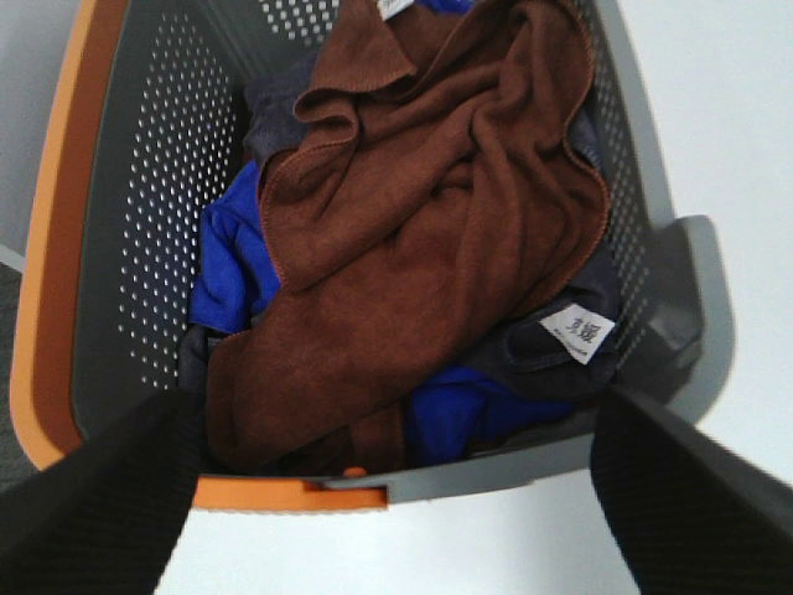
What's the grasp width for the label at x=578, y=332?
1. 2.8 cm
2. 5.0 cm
1. 2.8 cm
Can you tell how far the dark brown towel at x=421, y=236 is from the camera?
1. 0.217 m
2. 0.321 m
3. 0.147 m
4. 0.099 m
2. 0.321 m
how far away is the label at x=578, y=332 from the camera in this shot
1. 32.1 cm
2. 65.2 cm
1. 32.1 cm
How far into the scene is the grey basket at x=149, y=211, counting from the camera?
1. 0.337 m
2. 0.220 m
1. 0.337 m
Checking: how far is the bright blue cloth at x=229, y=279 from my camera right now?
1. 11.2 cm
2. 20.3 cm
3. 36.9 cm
3. 36.9 cm
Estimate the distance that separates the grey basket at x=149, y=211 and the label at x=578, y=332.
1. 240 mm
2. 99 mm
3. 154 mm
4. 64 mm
1. 240 mm
